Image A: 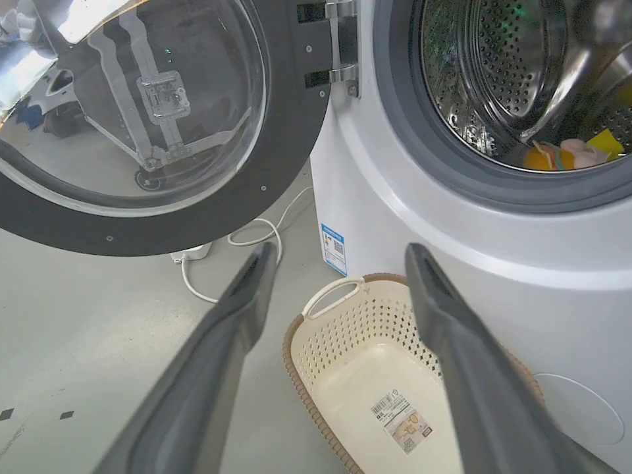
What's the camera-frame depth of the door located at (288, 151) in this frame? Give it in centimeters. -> 44.6
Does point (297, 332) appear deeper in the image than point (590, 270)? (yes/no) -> yes
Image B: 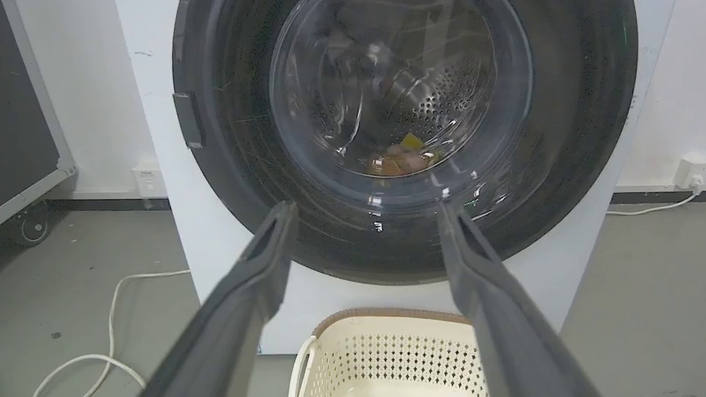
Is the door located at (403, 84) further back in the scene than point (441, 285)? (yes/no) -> no
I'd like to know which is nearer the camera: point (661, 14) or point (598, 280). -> point (661, 14)
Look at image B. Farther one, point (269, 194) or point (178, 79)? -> point (269, 194)
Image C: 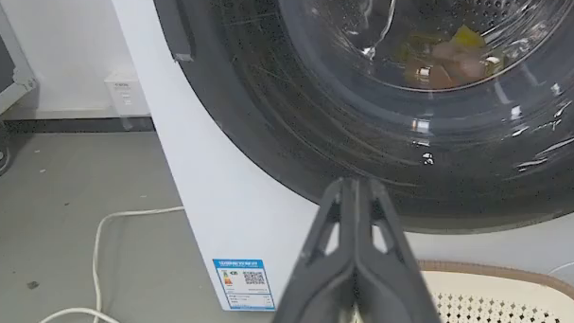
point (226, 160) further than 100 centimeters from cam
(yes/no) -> no
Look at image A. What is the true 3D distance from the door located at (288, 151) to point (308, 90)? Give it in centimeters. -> 8.3
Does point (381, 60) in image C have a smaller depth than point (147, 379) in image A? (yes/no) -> yes
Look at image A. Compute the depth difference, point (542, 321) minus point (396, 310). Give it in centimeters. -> -18.4
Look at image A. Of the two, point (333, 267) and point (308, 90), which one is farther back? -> point (333, 267)
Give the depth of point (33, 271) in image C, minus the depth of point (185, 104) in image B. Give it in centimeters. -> 51.0
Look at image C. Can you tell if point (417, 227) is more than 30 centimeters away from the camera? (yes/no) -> yes
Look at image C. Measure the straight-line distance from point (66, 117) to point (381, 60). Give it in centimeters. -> 103.9
